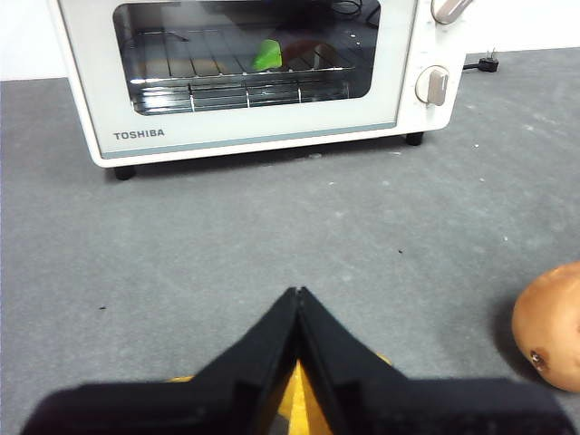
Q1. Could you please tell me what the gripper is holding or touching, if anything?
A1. The gripper's dark jaws are in front of something yellow, but it isn't clear whether they are touching it.

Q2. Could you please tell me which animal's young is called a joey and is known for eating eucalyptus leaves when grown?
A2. The koala

Q3. Which is nearer to us in this shot, the point at (433, 294) or the spot at pixel (273, 54)?
A3. Of the point at (433, 294) and the spot at pixel (273, 54), the shallower in depth is the point at (433, 294).

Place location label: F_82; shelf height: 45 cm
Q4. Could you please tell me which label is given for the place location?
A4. F_82

Q5. Can you tell if the point at (559, 206) is more than 0.2 m away from the camera? (yes/no)
A5. Yes

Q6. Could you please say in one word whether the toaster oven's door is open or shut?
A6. Shut

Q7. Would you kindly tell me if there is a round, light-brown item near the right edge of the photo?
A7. Yes, there is a round, light-brown item near the right edge.

